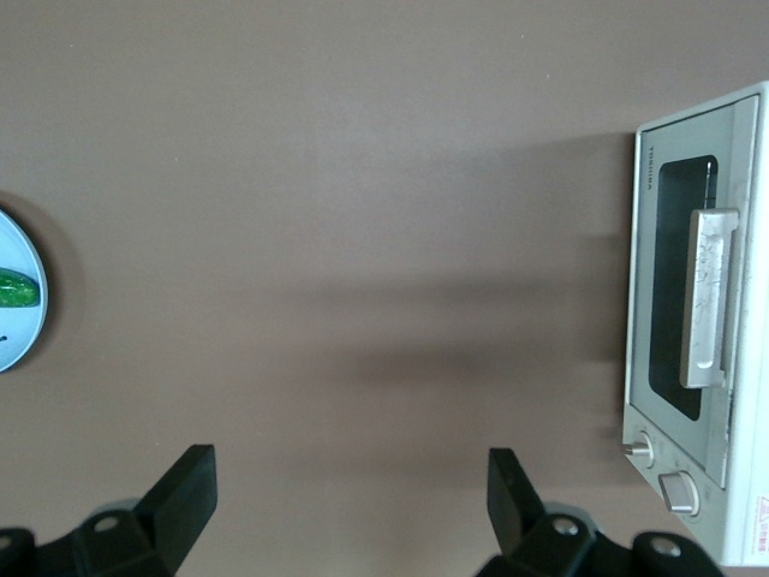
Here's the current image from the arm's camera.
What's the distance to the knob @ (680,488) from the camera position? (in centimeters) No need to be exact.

40cm

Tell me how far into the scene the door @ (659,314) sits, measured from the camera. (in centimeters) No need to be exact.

45cm

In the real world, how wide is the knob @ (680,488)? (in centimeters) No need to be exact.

3cm

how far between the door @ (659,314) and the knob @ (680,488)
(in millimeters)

158mm

